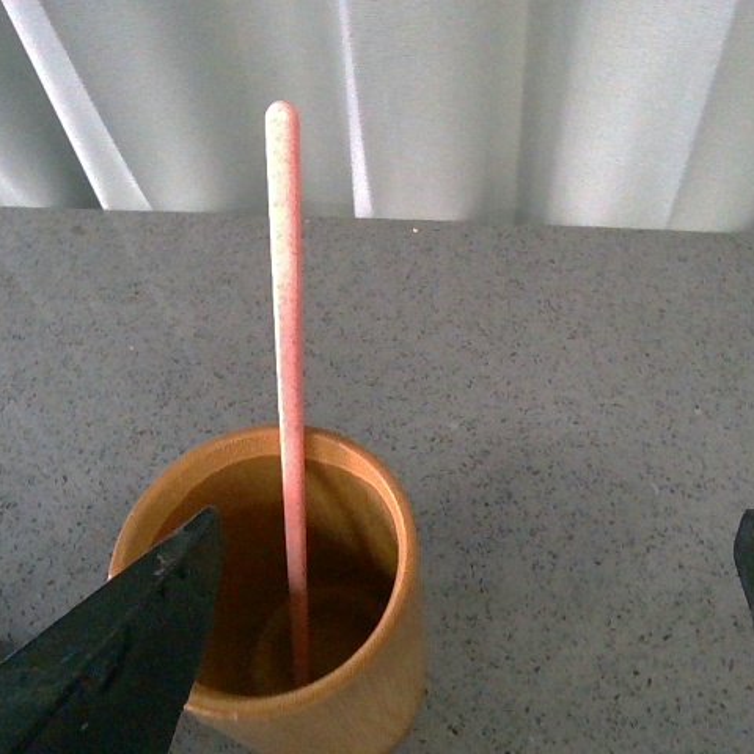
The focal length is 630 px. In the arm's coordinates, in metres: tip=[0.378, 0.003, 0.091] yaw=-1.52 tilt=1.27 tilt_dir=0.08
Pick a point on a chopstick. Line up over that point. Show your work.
Chopstick: pixel (285, 347)
Where the gripper would land: below the picture
Gap right in the picture: about -0.046 m
Gap up in the picture: about 0.066 m
Picture right, in the arm's axes = (cos(yaw), sin(yaw)) = (cos(-1.52), sin(-1.52)) = (0.051, -0.999)
Picture up, in the arm's axes = (-sin(yaw), cos(yaw)) = (0.999, 0.051)
Move = gap right * picture right + gap up * picture up = -0.046 * (0.051, -0.999) + 0.066 * (0.999, 0.051) = (0.064, 0.049) m
Goal = tip + move = (0.378, 0.003) + (0.064, 0.049) = (0.442, 0.052) m
Length of the move = sqrt(0.064^2 + 0.049^2) = 0.081 m
Lined up already (within 0.02 m)? 0.081 >= 0.02, so no
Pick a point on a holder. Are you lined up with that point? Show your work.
Holder: pixel (360, 662)
Where the gripper would land: below the picture
Gap right in the picture: about -0.025 m
Gap up in the picture: about -0.001 m
Picture right, in the arm's axes = (cos(yaw), sin(yaw)) = (cos(-1.52), sin(-1.52)) = (0.051, -0.999)
Picture up, in the arm's axes = (-sin(yaw), cos(yaw)) = (0.999, 0.051)
Move = gap right * picture right + gap up * picture up = -0.025 * (0.051, -0.999) + (-0.001) * (0.999, 0.051) = (-0.002, 0.025) m
Goal = tip + move = (0.378, 0.003) + (-0.002, 0.025) = (0.376, 0.028) m
Length of the move = sqrt((-0.002)^2 + 0.025^2) = 0.025 m
Lined up (within 0.02 m)? 0.025 >= 0.02, so no
